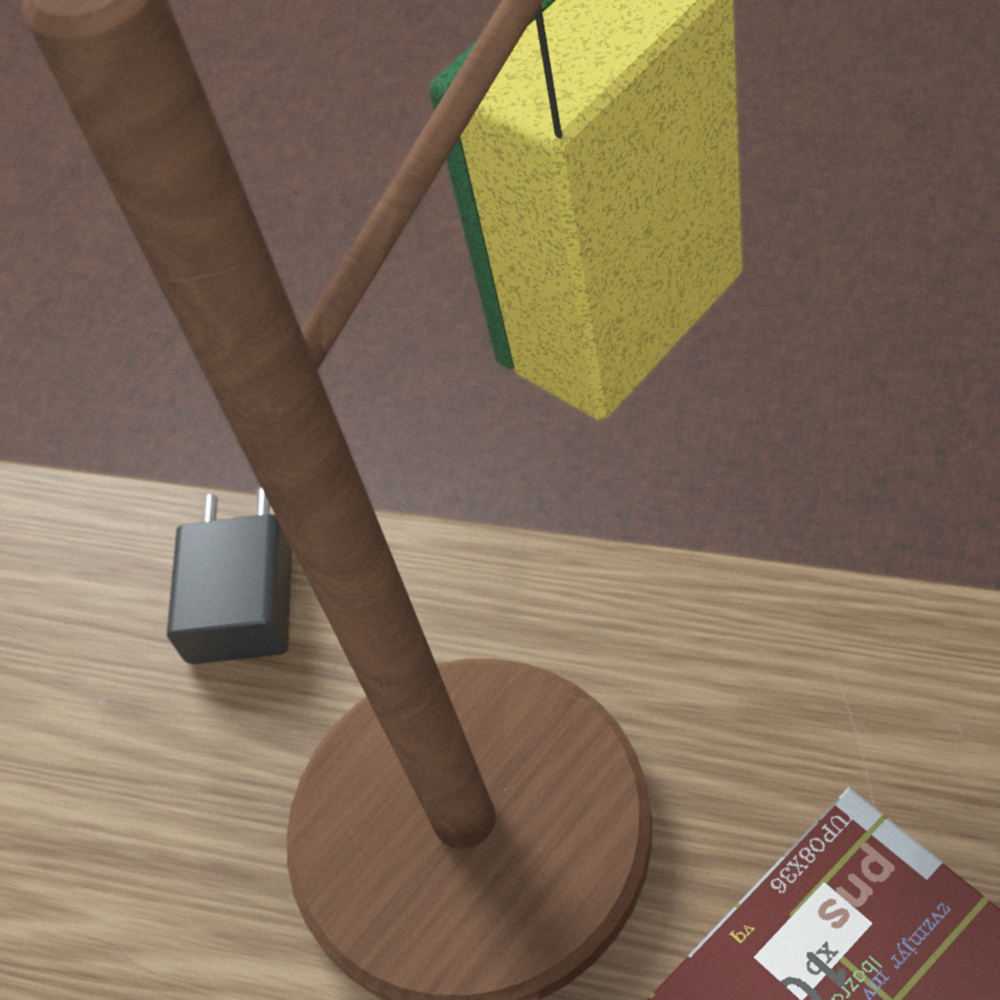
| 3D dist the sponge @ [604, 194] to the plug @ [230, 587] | 0.22 m |
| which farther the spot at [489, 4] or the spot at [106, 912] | the spot at [489, 4] |
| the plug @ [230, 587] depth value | 0.49 m |
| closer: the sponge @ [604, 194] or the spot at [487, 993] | the sponge @ [604, 194] |
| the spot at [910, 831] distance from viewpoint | 0.44 m |
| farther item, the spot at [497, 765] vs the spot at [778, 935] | the spot at [497, 765] |
